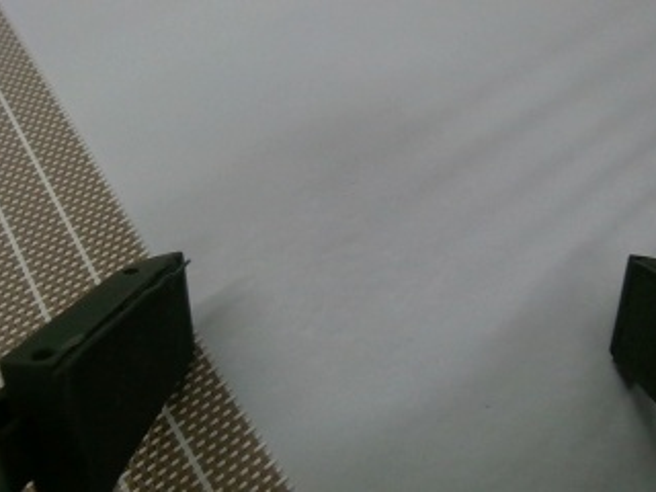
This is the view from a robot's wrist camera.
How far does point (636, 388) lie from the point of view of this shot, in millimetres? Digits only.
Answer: 88
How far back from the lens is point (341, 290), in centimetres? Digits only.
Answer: 10.4
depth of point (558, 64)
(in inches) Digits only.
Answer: 5.1
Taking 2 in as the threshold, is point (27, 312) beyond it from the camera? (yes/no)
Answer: yes
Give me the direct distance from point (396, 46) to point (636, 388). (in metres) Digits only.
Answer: 0.114
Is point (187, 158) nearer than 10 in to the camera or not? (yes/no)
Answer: yes
